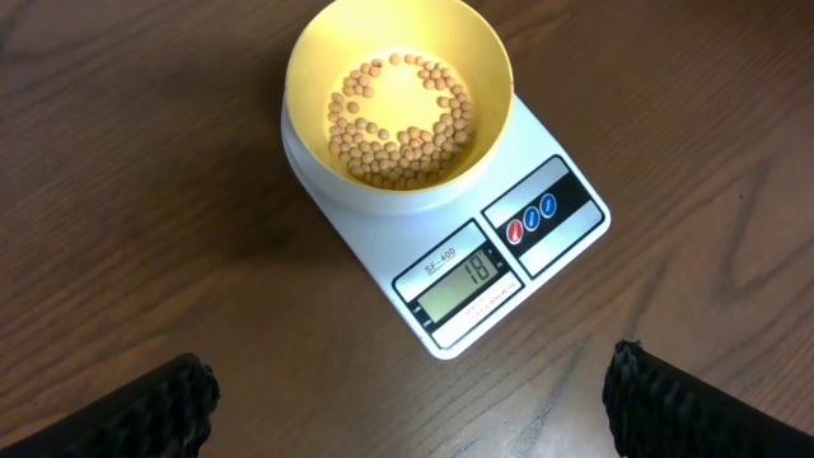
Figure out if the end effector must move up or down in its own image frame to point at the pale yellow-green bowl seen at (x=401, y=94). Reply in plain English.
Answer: Up, as the camera sees it.
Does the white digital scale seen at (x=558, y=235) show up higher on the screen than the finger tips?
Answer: Yes.
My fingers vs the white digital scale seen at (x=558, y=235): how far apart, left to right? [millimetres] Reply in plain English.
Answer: Roughly 98 millimeters right for the white digital scale seen at (x=558, y=235).
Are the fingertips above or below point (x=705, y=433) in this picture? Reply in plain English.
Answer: In the picture, the fingertips are above point (x=705, y=433).
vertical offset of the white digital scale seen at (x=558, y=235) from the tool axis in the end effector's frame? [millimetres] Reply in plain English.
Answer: The TCP, moving up or down in the tool frame to center on the white digital scale seen at (x=558, y=235), needs to go 51 millimeters down.
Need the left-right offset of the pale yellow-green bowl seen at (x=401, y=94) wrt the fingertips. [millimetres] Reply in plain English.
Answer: Around 6 millimeters left.
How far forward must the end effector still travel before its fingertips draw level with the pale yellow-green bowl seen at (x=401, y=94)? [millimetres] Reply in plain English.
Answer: Close to 201 millimeters.
